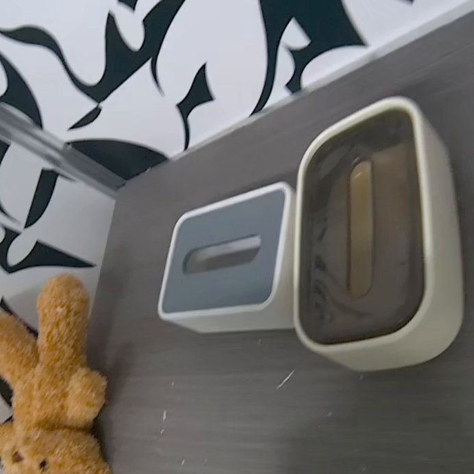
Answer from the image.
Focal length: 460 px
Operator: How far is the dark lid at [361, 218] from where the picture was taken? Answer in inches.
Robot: Roughly 14.6 in.
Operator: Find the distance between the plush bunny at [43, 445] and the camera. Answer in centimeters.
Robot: Roughly 58.6 cm.
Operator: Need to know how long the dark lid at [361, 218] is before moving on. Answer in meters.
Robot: Roughly 0.179 m.
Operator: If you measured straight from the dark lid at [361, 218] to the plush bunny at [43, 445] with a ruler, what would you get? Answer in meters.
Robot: Roughly 0.474 m.
